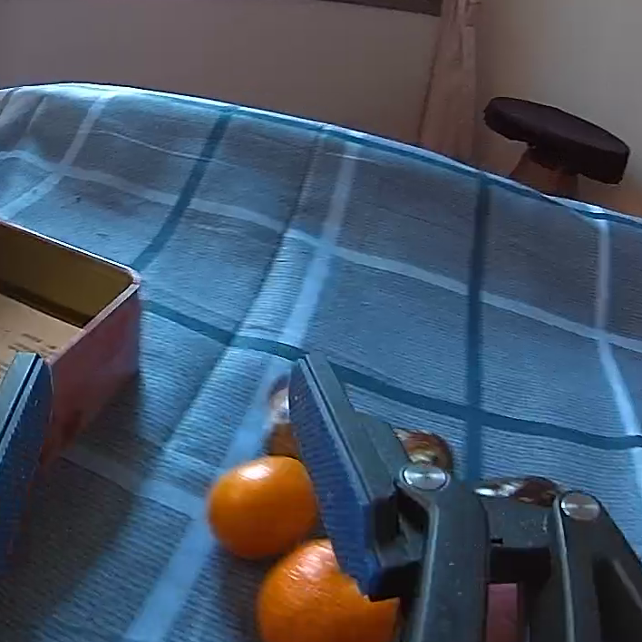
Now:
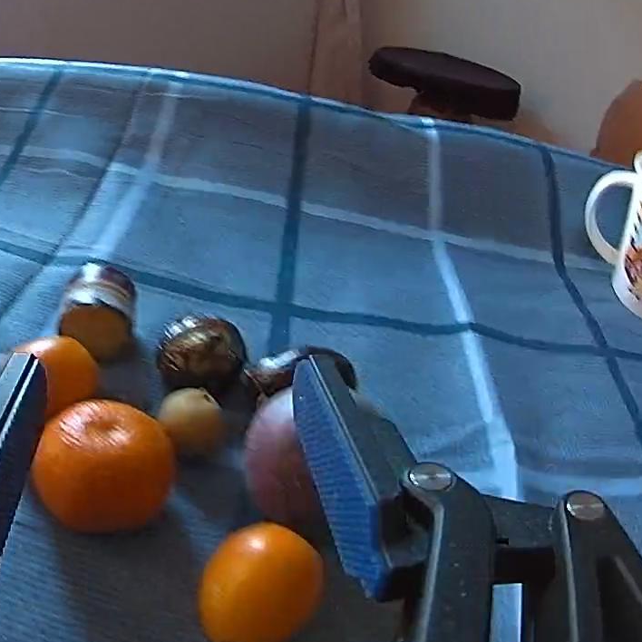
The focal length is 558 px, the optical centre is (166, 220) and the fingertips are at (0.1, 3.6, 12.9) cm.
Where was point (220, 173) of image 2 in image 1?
[402, 252]
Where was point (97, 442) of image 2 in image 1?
[344, 590]
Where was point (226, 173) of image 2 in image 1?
[407, 252]
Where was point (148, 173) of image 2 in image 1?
[328, 245]
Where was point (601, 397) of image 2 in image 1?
out of view
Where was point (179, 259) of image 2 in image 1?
[370, 351]
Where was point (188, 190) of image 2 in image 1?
[370, 269]
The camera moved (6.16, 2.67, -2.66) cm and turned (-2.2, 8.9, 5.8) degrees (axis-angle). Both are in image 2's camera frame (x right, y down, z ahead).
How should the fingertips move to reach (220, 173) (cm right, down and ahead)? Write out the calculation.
In image 1: (402, 252)
Lens distortion: too large to triangulate
Depth ≈ 38.7 cm
Right of the camera = (x - centre x) * depth / focal length = (220 - 166) * 38.7 / 558 = 3.7 cm
Down from the camera = (y - centre y) * depth / focal length = (173 - 220) * 38.7 / 558 = -3.3 cm
From the fingertips = (right, down, depth) - fingertips = (3.7, -3.3, 38.7) - (0.1, 3.6, 12.9) = (3.6, -6.9, 25.8) cm
Would closing now pinch that exact spot? no
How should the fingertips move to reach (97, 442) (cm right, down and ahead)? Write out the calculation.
In image 1: (344, 590)
Lens distortion: too large to triangulate
Depth ≈ 16.4 cm
Right of the camera ≈ -2.2 cm
Down from the camera ≈ 7.0 cm
From the fingertips = (right, down, depth) - fingertips = (-2.2, 7.0, 16.4) - (0.1, 3.6, 12.9) = (-2.3, 3.4, 3.5) cm
Would closing now pinch that exact spot? no
